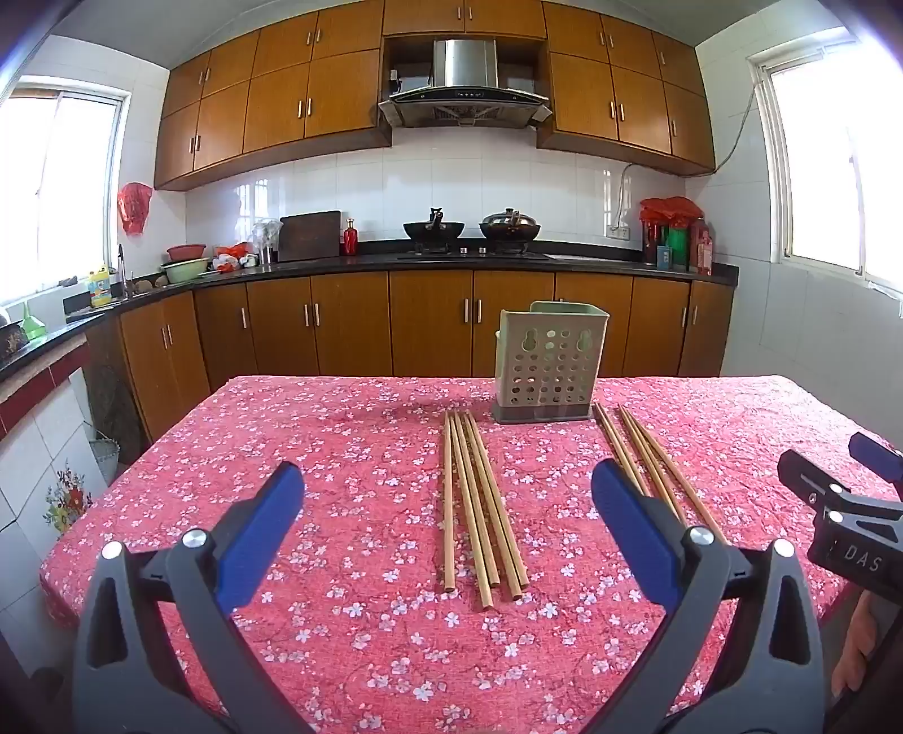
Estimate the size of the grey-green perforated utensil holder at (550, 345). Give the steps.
True size ~ 15.1 cm
Edges: (548, 421), (553, 301)
Apparent size = sqrt((553 - 548)**2 + (421 - 301)**2) = 120 px
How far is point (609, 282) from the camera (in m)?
1.45
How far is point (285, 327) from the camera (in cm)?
152.9
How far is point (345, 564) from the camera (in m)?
0.21
